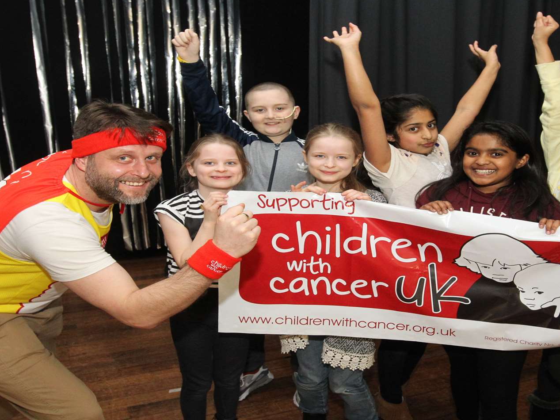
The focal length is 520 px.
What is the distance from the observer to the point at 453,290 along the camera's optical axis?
5.67ft

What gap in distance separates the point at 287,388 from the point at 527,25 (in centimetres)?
250

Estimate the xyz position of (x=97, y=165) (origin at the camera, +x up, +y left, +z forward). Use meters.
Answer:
(0.14, 0.58, 1.73)

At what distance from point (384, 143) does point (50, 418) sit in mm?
1491

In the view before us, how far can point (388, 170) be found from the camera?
2.09 m

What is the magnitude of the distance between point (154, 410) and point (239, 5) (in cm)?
301

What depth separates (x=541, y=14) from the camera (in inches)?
95.9

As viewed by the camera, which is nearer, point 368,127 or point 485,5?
point 368,127

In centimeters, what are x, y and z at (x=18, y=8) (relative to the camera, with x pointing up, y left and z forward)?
(139, 179, 379)

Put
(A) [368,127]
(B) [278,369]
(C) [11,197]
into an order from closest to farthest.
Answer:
(C) [11,197], (A) [368,127], (B) [278,369]

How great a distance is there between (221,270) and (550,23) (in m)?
2.02

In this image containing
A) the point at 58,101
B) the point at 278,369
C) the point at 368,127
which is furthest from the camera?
the point at 58,101

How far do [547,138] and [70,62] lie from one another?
3274 millimetres

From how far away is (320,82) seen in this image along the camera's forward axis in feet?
9.42

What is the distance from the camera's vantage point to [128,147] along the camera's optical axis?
176cm

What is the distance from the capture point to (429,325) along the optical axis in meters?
1.77

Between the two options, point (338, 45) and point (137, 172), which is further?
point (338, 45)

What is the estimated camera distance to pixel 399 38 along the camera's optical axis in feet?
9.64

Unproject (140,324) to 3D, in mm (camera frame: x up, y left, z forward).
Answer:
(-336, 404, 1567)

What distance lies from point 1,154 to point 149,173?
268 cm

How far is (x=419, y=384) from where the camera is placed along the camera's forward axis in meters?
2.53

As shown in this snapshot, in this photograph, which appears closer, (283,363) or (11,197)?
(11,197)

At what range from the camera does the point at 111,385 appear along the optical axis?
2633 millimetres
